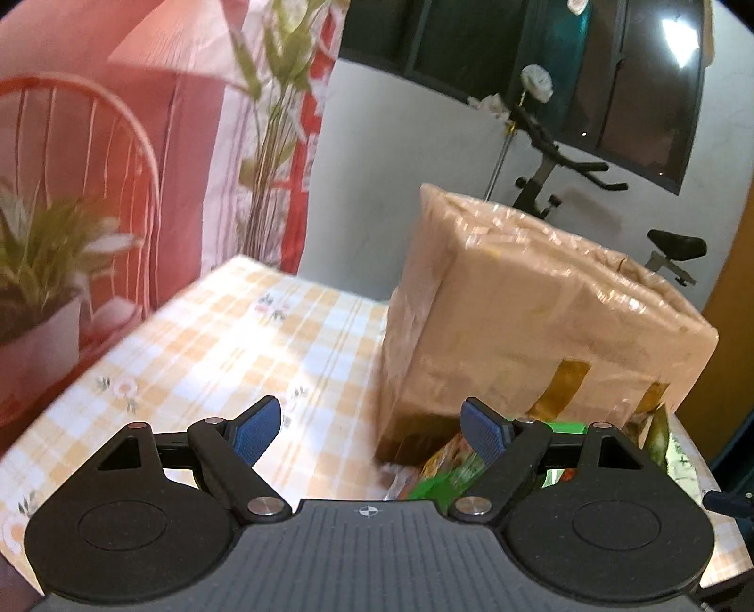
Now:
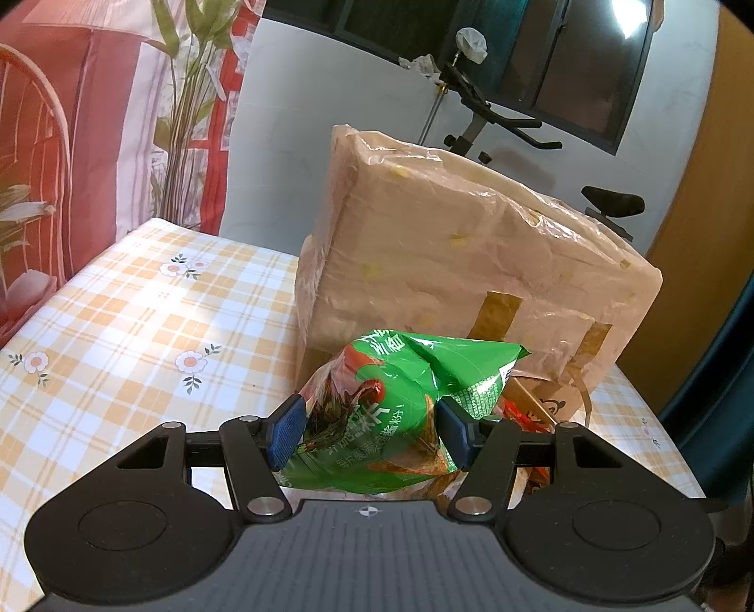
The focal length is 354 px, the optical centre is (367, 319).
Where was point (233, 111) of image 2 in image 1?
[313, 153]
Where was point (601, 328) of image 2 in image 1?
[660, 386]
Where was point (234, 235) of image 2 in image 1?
[313, 273]
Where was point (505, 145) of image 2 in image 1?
[574, 187]
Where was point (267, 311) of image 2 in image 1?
[352, 357]
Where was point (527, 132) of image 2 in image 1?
[594, 175]
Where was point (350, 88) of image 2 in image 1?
[423, 129]
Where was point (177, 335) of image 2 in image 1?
[268, 376]
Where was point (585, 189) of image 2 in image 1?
[650, 233]
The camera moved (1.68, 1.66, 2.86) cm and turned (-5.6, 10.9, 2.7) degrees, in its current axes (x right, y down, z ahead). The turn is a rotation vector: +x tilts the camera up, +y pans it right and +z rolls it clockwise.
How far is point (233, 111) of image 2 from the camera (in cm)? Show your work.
Same point in image 1: (313, 153)
Lens distortion: too large to triangulate
Depth by eye ~ 66.5 cm
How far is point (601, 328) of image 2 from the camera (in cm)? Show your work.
Same point in image 1: (660, 386)
Lens distortion: too large to triangulate
Depth by eye ~ 25.2 cm
